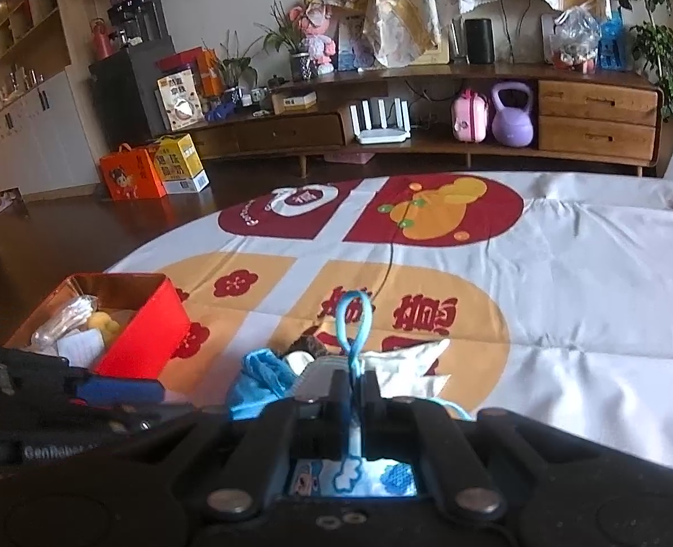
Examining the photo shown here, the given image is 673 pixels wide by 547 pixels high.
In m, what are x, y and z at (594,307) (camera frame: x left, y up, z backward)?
(-0.239, -0.031, -0.339)

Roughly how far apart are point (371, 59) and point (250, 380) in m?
1.852

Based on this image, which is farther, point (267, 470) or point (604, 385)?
point (604, 385)

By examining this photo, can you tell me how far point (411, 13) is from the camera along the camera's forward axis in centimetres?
155.8

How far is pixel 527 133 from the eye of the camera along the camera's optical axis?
1484 mm

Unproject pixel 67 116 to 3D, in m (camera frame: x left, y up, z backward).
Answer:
(1.921, 1.114, -2.397)

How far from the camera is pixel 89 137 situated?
2.443m

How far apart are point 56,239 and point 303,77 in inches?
68.89

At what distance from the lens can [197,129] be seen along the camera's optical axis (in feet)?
6.740

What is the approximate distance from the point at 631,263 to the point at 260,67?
217.5cm

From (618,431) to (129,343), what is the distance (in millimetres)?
398

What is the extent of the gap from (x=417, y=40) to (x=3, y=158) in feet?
12.787

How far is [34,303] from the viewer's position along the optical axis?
1.626 meters

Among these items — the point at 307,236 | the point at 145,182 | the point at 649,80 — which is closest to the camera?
the point at 307,236

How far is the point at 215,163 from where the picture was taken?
92.54 inches

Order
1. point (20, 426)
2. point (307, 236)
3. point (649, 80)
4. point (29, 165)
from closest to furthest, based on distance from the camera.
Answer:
point (20, 426) < point (307, 236) < point (649, 80) < point (29, 165)

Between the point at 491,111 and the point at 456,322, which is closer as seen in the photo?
the point at 456,322

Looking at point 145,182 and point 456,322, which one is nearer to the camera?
point 456,322

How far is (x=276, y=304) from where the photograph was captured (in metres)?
0.433

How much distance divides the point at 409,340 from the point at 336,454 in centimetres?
26.3

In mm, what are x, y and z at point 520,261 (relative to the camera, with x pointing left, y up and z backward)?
(-194, 13, -418)

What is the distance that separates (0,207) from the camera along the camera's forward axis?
134.93 inches

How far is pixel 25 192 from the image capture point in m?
3.155
